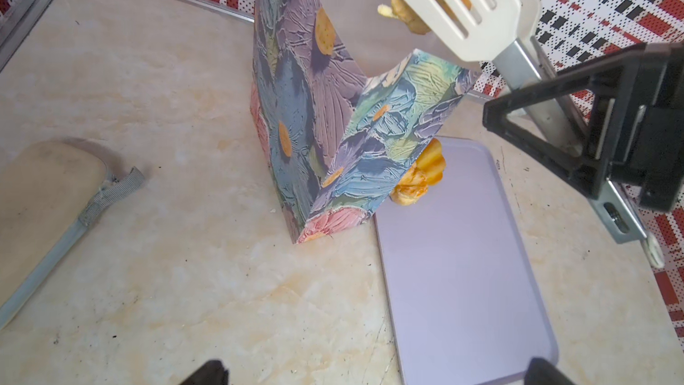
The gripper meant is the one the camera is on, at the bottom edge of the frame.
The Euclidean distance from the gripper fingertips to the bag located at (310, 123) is eight inches.
